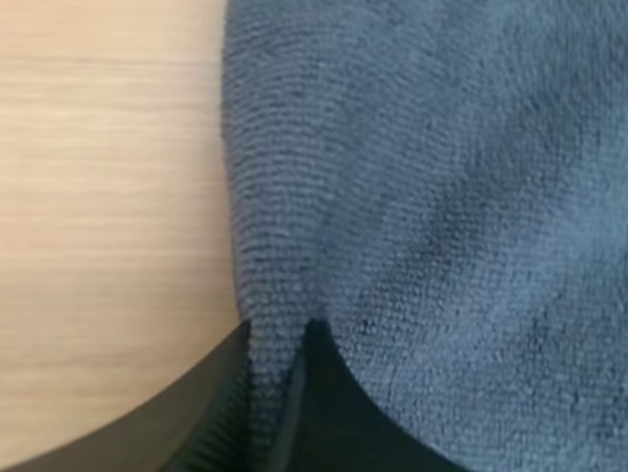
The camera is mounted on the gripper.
Question: In this picture, how far from the camera is the point at (7, 117)?
(1) 13.7 cm (2) 22.9 cm
Answer: 1

Question: In this picture, how far from the camera is the point at (556, 301)?
(1) 13.7 cm (2) 8.5 cm
Answer: 1

Question: In this picture, how far from the camera is the point at (242, 210)?
(1) 5.9 cm (2) 2.8 cm (3) 26.2 cm (4) 12.4 cm
Answer: 4

Question: In this picture, how far from the camera is the point at (430, 159)?
(1) 44.5 cm (2) 24.9 cm (3) 79.6 cm (4) 13.9 cm
Answer: 4

Question: In this picture, how far from the camera is the point at (36, 383)?
(1) 96.8 cm (2) 25.5 cm (3) 49.7 cm (4) 13.1 cm
Answer: 4

Question: In this picture, how far from the camera is the point at (501, 162)?
(1) 29.1 cm (2) 13.9 cm
Answer: 2

Question: I want to know how far the point at (556, 301) is from the point at (430, 159).
(1) 7.0 cm (2) 4.9 cm (3) 14.4 cm (4) 10.0 cm
Answer: 2

